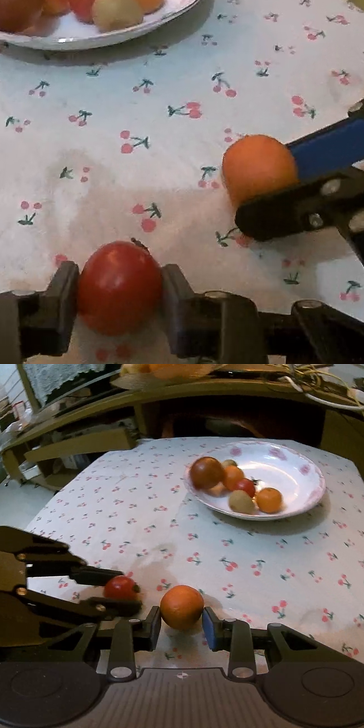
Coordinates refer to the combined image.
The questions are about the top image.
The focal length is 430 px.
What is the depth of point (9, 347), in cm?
7.9
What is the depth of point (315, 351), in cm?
7.3
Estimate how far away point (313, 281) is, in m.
0.166
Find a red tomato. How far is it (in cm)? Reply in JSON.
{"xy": [119, 285], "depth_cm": 14.0}
